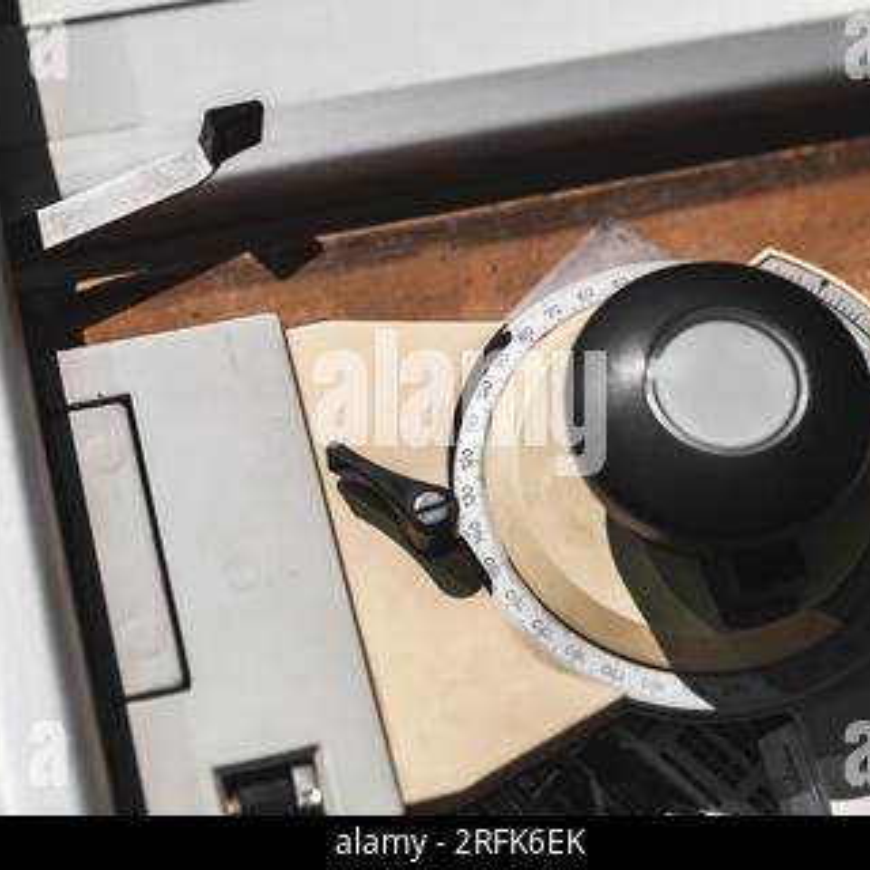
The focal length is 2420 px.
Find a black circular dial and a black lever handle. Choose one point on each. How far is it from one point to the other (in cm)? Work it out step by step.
Black circular dial: pixel (724, 406), depth ≈ 43.5 cm
Black lever handle: pixel (401, 498), depth ≈ 46.5 cm
Difference across the image ≈ 6.1 cm
Depth difference = 46.5 - 43.5 = 3.0 cm
Straight-line distance = √(difference across the image² + depth difference²) = √(6.1² + 3.0²) = 6.8 cm
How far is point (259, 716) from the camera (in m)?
0.448
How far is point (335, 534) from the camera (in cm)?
47.4
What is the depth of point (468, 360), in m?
0.498
